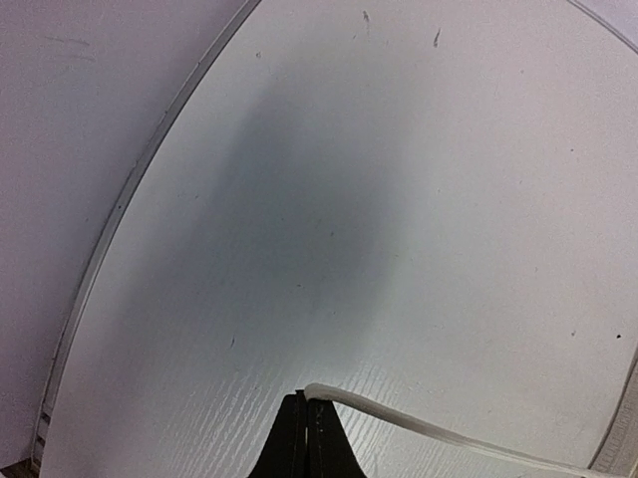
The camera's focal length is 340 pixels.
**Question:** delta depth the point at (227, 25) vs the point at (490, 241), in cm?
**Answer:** 3.4 centimeters

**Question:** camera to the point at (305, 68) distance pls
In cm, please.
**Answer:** 23.6 centimeters

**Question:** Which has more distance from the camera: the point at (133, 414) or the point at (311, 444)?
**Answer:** the point at (133, 414)

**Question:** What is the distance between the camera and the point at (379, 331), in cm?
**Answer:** 20.2 centimeters

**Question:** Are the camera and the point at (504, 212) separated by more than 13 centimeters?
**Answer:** yes

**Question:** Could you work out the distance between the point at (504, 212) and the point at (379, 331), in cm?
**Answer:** 12.2 centimeters

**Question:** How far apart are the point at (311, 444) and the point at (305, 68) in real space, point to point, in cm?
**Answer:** 24.1 centimeters

